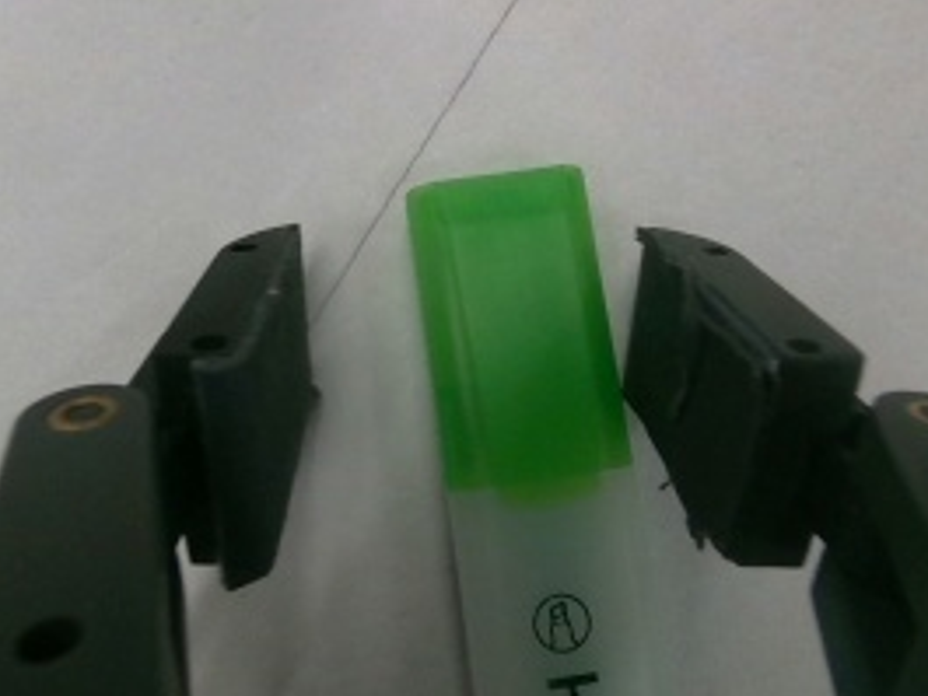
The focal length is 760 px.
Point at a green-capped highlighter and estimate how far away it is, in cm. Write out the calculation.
Position in the image: (541, 487)
Edges: (449, 492), (630, 467)
Span in the image = √((630 − 449)² + (492 − 467)²) = 183 px
True span ≈ 2.2 cm
Distance = focal length × true span / span in the image = 760 × 2.2 / 183 = 9.1 cm
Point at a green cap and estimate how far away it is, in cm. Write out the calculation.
Position in the image: (527, 386)
Edges: (496, 175), (542, 497)
Span in the image = √((542 − 496)² + (497 − 175)²) = 325 px
True span ≈ 4.0 cm
Distance = focal length × true span / span in the image = 760 × 4.0 / 325 = 9.4 cm
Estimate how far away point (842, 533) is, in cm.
7.1
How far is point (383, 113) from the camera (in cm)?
11.0
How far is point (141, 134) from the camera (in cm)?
10.9
